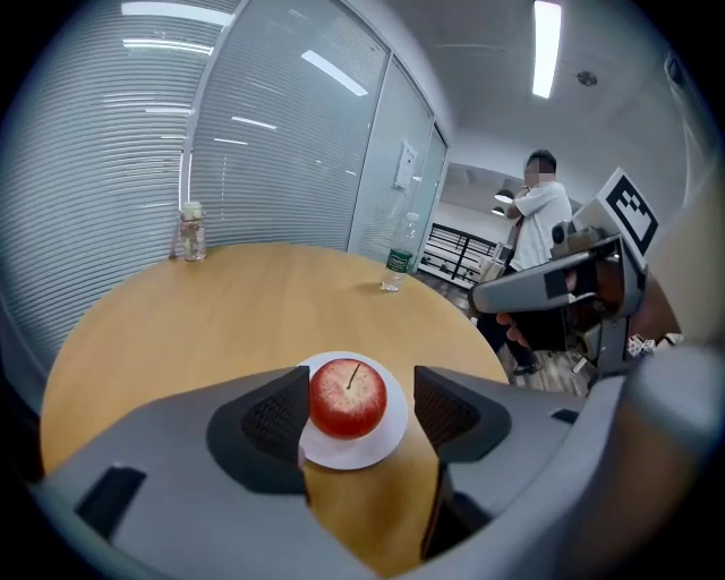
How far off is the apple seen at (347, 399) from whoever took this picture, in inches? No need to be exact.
Roughly 5 inches.

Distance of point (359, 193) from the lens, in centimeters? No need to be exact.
119 centimeters from the camera.

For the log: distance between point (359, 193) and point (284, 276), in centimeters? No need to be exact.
Close to 104 centimeters.

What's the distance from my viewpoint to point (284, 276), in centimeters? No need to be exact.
Around 44 centimeters.

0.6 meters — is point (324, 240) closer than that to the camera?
No

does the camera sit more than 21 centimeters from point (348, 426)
No

